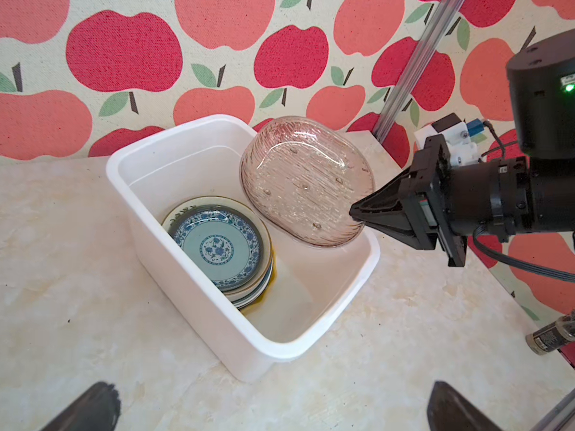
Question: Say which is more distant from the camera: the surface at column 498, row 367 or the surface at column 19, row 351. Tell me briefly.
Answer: The surface at column 498, row 367 lies farther out.

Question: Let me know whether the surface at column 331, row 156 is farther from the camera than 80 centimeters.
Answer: No.

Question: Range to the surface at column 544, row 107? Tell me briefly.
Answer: It's roughly 20.4 centimeters from the lens.

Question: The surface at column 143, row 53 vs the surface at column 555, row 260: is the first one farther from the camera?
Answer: No.

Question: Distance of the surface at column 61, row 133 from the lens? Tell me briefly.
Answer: Maybe 57.5 centimeters.

